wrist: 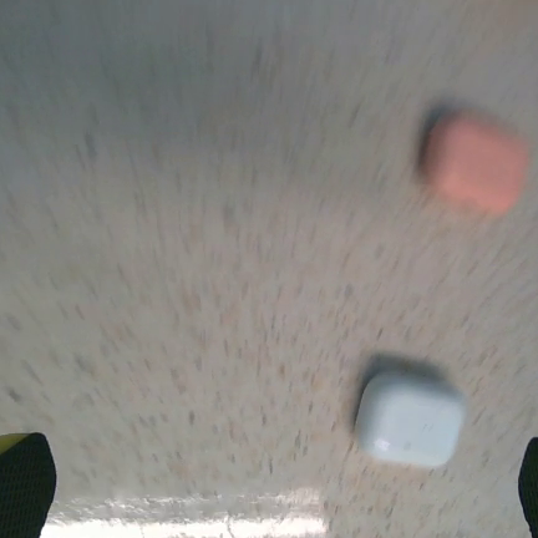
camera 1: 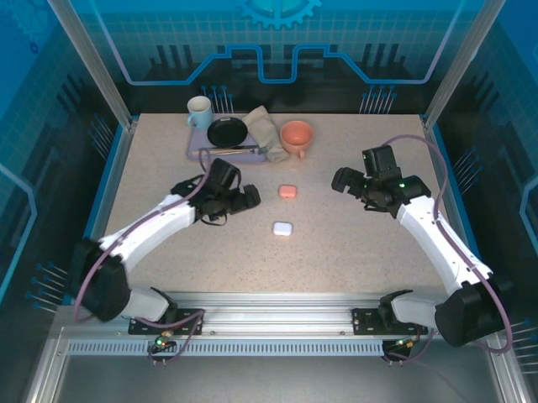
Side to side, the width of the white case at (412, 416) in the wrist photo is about 2.1 in.
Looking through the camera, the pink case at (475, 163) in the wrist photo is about 9.7 in away.
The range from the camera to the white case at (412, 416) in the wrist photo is 9.4 in.
